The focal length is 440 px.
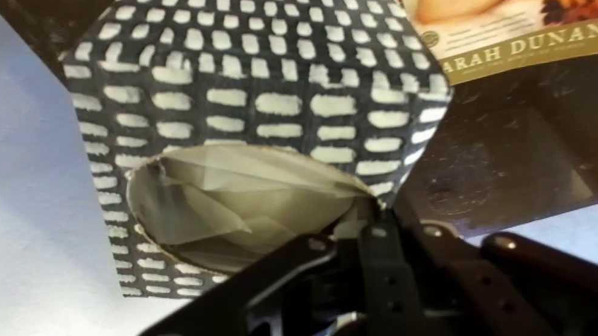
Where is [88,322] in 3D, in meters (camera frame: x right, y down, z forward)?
(-0.309, 0.228, 0.658)

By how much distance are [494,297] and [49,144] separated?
28.02 inches

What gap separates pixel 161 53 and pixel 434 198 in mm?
402

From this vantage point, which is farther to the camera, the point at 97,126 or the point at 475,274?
the point at 97,126

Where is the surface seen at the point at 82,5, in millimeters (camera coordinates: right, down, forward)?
(-163, -122, 332)

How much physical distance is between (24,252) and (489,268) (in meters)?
0.635

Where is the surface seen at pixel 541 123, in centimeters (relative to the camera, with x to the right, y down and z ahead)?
(22.9, -4.2, 41.4)

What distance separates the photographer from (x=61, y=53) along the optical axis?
35.7 cm

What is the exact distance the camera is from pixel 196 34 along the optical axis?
0.439 feet

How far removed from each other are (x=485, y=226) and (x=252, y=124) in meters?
0.444

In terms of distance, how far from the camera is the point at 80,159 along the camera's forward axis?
28.29 inches

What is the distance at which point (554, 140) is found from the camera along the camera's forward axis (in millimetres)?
426

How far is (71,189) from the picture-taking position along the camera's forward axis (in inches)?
27.08

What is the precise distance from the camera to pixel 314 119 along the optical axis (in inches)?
5.10

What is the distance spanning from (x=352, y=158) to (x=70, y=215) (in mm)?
648

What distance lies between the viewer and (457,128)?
1.361 ft

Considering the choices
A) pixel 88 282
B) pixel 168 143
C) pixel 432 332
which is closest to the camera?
pixel 432 332

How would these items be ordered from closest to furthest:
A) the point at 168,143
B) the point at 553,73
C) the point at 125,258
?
the point at 168,143, the point at 125,258, the point at 553,73

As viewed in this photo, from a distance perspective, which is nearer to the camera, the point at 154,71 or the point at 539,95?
the point at 154,71

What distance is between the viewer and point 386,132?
0.437 ft

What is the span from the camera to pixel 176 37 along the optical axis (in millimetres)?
131

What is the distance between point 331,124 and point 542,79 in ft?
1.082

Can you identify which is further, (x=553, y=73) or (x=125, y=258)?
(x=553, y=73)
